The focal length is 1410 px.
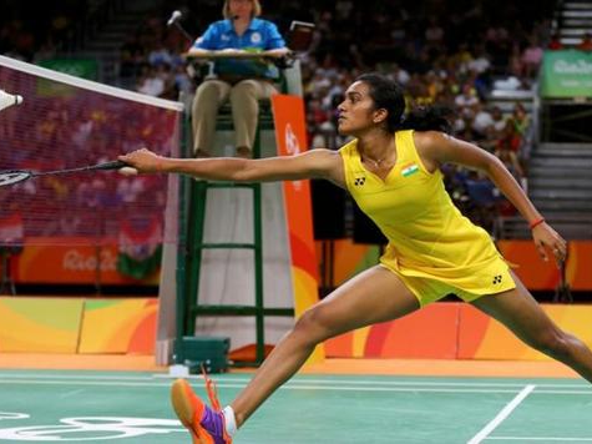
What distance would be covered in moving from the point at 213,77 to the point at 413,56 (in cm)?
1582

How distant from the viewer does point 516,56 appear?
26503 millimetres

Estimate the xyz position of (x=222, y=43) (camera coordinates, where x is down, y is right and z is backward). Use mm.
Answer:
(-1587, -652, -12503)

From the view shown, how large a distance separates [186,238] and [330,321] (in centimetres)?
633

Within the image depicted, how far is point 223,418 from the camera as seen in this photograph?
6521 mm

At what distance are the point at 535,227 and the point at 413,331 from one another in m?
7.25

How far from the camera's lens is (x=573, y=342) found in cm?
704

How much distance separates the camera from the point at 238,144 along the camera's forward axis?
12.3m

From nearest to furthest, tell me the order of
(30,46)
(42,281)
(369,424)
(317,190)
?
(369,424), (317,190), (42,281), (30,46)

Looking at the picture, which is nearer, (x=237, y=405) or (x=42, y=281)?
(x=237, y=405)

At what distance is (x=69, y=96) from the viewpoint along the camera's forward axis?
446 inches

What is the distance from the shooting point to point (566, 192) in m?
23.3

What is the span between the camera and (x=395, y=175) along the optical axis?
22.0 feet

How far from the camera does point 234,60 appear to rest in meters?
12.5

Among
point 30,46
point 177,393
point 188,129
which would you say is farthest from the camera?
point 30,46

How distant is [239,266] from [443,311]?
208 cm

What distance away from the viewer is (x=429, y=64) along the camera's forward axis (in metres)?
27.7

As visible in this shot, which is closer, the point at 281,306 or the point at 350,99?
the point at 350,99

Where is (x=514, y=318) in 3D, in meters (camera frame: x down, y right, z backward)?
(0.48, 1.07, -6.90)

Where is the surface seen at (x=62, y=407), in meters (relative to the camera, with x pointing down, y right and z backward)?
(1.29, -1.62, -9.84)

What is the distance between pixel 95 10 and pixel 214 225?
1935 cm

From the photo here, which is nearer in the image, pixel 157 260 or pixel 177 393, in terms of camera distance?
pixel 177 393

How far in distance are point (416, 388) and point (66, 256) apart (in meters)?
11.7
